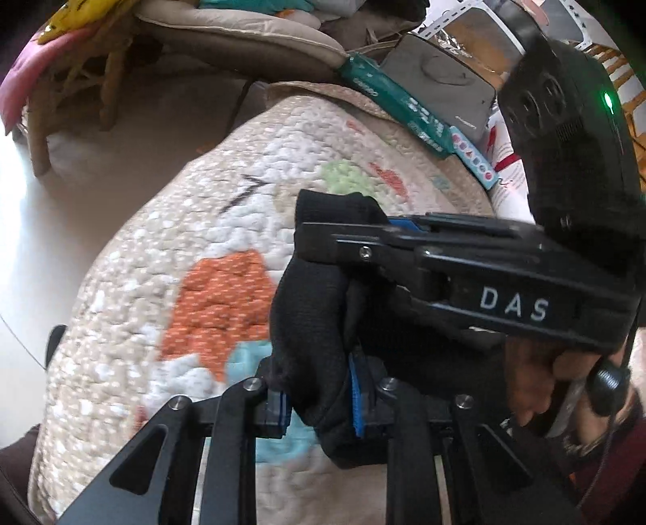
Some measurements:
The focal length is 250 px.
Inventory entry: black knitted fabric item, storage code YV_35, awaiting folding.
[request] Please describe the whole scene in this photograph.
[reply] A black gripper marked "DAS" holds a bunched piece of black fabric above a cream quilted cover with orange, white and light blue patches. A person's hand is visible at the right, behind the gripper. Cushions, a teal box and various other items lie towards the top, and a pale floor is visible on the left.
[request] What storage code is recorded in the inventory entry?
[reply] The recorded storage code is YV_35.
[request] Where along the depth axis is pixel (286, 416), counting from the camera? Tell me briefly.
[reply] Around 7.4 cm.
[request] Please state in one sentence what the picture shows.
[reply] The picture shows a black gripper holding dark fabric over a patterned quilted cover in a cluttered indoor space.
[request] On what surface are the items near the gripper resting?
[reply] They are resting on a cream quilted cover with coloured patches.
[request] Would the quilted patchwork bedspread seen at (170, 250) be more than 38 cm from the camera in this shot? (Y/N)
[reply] N
